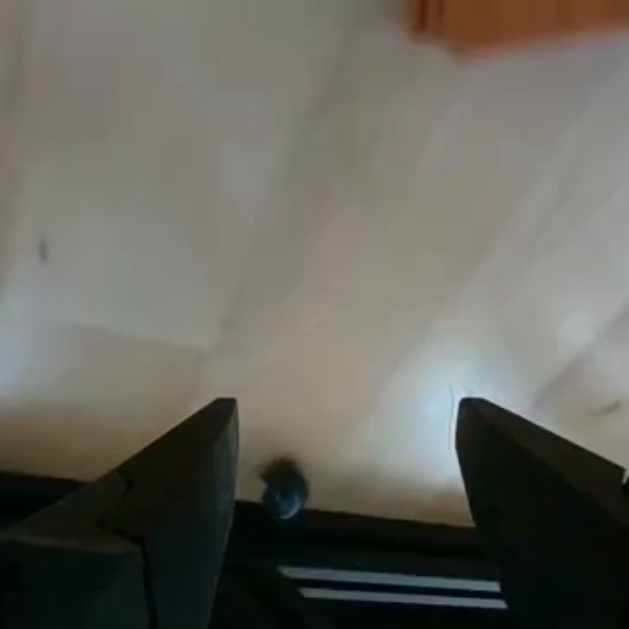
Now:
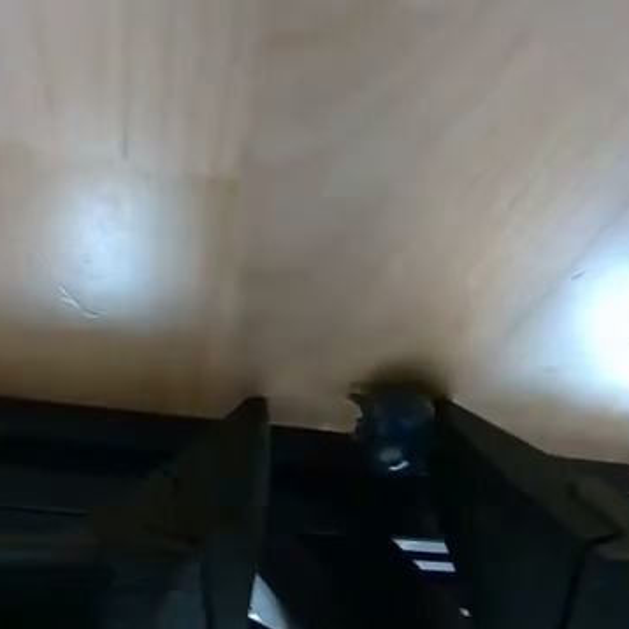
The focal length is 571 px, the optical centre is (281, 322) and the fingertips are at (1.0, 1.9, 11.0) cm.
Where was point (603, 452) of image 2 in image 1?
[400, 512]
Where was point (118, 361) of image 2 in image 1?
[111, 445]
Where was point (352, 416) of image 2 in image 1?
[260, 489]
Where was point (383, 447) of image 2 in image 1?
[278, 506]
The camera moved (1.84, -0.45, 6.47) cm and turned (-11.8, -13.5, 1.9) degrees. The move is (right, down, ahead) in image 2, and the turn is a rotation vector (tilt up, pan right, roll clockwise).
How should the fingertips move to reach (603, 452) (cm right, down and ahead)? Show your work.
Match in image 1: (400, 512)
Lens distortion: small
With the camera's turn undone = (400, 512) rotated by (11.8, 13.5, -1.9) degrees = (546, 391)
Disparity in y = 391 - 452 = -61 px
Pixels from centre = 391 - 322 = 69 px
Depth = (focal length × move down - pixels from centre × move ahead) / disparity = (571 × (-0.45) - 69 × 6.47) / (-61) = (-256.95 - 446.43) / (-61) = -703.38 / (-61) = 11.5 cm
Right of the camera = (x - centre x) × depth / focal length = (603 - 281) × 11.5 / 571 = 6.5 cm
Down from the camera = (y - centre y) × depth / focal length = (452 - 322) × 11.5 / 571 = 2.6 cm
Offset = (right, down, depth) - fingertips = (6.5, 2.6, 11.5) - (1.0, 1.9, 11.0) = (5.5, 0.7, 0.5) cm
Between the fingers? no
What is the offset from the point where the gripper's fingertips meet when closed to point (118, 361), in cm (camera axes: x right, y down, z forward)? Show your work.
Match in image 1: (111, 445)
Lens distortion: small
With the camera's turn undone = (111, 445) rotated by (11.8, 13.5, -1.9) degrees = (255, 326)
Disparity in x = 255 - 118 = 137 px
Pixels from centre = 255 - 281 = -26 px
Depth = (focal length × move right - pixels from centre × move ahead) / disparity = (571 × 1.84 - (-26) × 6.47) / 137 = (1050.64 - (-168.22)) / 137 = 1218.86 / 137 = 8.9 cm
Right of the camera = (x - centre x) × depth / focal length = (118 - 281) × 8.9 / 571 = -2.5 cm
Down from the camera = (y - centre y) × depth / focal length = (361 - 322) × 8.9 / 571 = 0.6 cm
Offset = (right, down, depth) - fingertips = (-2.5, 0.6, 8.9) - (1.0, 1.9, 11.0) = (-3.5, -1.3, -2.1) cm
Between the fingers? no
